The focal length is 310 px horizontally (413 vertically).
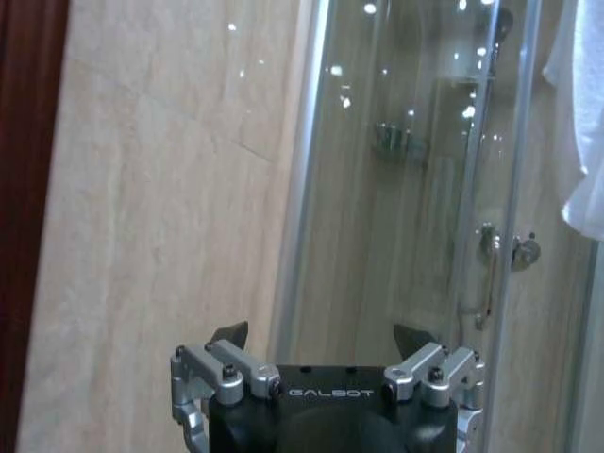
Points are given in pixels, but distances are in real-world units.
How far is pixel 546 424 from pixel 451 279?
2.559 feet

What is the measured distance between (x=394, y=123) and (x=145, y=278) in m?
0.569

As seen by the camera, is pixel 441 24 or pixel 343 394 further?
pixel 441 24

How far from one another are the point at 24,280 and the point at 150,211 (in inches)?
5.89

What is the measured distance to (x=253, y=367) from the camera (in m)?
0.133

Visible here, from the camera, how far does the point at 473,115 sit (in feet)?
2.041

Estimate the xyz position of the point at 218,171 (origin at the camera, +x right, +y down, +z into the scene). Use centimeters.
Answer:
(-15.1, -7.3, 52.1)

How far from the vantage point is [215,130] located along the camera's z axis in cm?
50.7

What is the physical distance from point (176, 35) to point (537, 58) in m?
0.649

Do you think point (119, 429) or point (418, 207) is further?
point (418, 207)

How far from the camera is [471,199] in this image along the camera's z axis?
60.8 cm

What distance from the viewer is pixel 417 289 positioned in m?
0.653

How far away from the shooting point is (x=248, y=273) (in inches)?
24.41

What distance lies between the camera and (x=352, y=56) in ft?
2.497

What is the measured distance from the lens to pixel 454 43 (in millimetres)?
670

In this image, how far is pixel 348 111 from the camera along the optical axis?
74.8 cm

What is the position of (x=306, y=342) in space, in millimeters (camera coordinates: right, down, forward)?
(-4, 197, 717)

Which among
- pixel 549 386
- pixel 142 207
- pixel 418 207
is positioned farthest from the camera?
pixel 549 386

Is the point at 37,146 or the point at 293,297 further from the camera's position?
the point at 293,297

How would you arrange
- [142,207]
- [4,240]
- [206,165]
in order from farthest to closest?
[206,165], [142,207], [4,240]

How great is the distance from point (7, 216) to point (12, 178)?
0.026m

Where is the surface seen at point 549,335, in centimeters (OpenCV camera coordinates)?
(81.2, 26.9, 103.3)

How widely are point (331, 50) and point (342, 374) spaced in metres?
0.746
